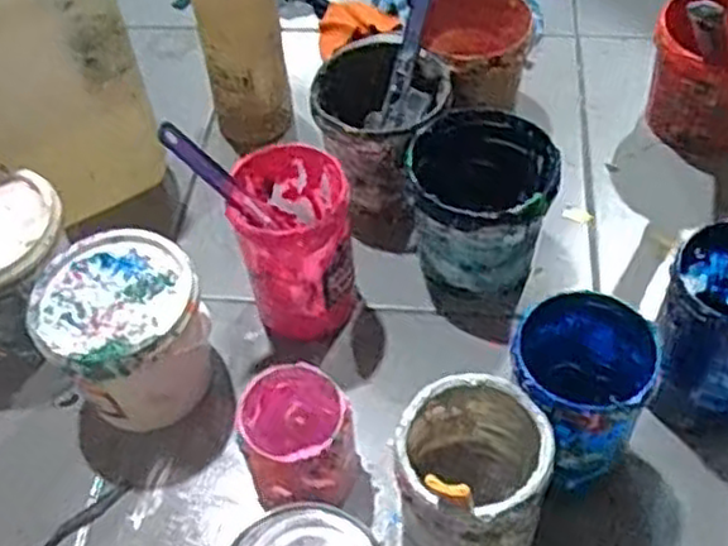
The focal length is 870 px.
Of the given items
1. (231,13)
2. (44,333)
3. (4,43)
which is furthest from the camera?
(231,13)

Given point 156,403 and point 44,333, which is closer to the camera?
point 44,333

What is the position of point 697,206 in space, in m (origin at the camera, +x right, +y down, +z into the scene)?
(0.327, -0.065, 0.856)

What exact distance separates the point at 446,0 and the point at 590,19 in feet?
0.776

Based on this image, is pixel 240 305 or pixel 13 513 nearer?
pixel 13 513

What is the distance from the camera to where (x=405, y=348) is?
2.489ft

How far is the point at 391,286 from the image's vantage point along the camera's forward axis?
3.287ft

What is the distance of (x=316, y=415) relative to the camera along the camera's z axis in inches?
26.95

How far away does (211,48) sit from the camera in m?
0.826

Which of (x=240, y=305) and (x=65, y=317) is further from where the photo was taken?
(x=240, y=305)

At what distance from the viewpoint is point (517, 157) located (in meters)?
0.743

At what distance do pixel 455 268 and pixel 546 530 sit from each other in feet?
0.757

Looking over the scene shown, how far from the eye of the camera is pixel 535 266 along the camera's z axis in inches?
32.08

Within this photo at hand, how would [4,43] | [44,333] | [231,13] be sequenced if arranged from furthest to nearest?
[231,13] → [4,43] → [44,333]

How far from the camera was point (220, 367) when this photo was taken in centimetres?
75.1

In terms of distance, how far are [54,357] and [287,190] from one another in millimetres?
235

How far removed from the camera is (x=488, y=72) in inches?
32.11

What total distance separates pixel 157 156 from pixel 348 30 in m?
0.305

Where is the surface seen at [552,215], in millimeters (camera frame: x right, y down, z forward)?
(183, -56, 842)

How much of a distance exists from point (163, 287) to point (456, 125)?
0.280 m

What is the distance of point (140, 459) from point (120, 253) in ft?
0.554

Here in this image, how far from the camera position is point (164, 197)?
0.883 meters

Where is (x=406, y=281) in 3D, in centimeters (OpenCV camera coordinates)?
(4.9, 0.9, 99.9)
